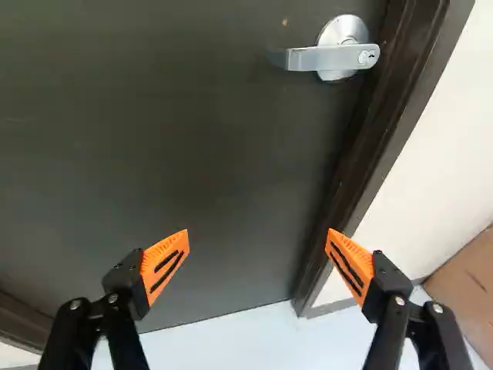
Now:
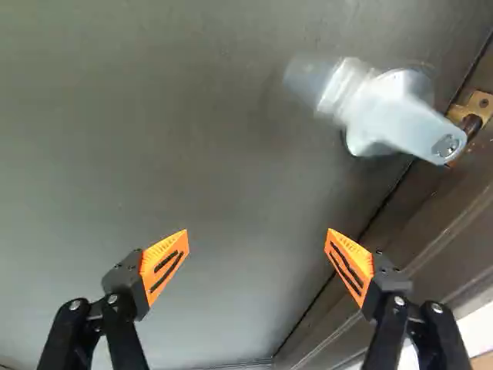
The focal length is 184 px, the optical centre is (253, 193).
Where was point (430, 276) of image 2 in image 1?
[370, 142]
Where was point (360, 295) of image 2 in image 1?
on the gripper
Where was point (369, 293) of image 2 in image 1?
on the gripper
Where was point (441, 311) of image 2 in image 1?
on the gripper
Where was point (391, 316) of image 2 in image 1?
on the gripper
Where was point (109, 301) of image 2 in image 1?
on the gripper
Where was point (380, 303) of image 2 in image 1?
on the gripper
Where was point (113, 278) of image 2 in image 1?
on the gripper
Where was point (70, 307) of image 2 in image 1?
on the gripper
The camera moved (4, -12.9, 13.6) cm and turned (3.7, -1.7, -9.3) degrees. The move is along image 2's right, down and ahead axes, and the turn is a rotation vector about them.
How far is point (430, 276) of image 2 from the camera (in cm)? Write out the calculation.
Same point in image 1: (370, 142)
Lens distortion: too large to triangulate
Depth by eye ≈ 20.3 cm
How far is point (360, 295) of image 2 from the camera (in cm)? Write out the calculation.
Same point in image 1: it moves with the camera, so can't triangulate
Depth by eye ≈ 12.5 cm
